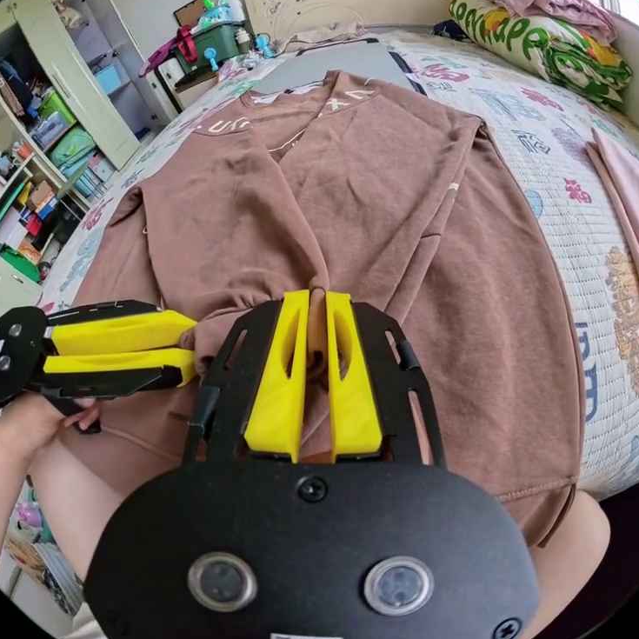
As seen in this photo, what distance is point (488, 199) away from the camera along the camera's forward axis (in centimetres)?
23.4

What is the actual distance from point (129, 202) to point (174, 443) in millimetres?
521

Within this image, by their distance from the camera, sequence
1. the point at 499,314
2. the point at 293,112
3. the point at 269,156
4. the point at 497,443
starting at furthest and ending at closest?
the point at 293,112 → the point at 269,156 → the point at 499,314 → the point at 497,443

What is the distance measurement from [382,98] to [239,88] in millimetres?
892

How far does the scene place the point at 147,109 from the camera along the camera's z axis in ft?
6.420

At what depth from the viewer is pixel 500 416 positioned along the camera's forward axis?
149 millimetres

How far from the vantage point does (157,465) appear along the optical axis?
186 mm

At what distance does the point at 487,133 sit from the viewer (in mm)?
269

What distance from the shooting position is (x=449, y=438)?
0.152 metres

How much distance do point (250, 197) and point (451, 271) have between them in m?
0.245

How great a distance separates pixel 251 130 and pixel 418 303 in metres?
0.473

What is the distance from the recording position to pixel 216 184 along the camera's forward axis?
1.077 ft

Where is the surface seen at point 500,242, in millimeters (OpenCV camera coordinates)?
(193, -77, 211)

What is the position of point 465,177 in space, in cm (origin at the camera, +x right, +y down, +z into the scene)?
(18.8, -17.5, 24.6)

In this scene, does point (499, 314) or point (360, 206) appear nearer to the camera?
point (499, 314)

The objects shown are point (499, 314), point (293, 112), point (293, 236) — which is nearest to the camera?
point (499, 314)

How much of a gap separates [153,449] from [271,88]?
97.7 centimetres

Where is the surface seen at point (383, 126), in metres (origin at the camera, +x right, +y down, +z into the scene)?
(0.107, -0.305, 0.308)

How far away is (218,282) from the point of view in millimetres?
243

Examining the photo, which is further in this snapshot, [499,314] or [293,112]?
[293,112]

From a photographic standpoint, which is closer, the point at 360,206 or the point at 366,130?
the point at 360,206

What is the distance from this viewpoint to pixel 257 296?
0.211 m

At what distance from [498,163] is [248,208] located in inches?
14.32
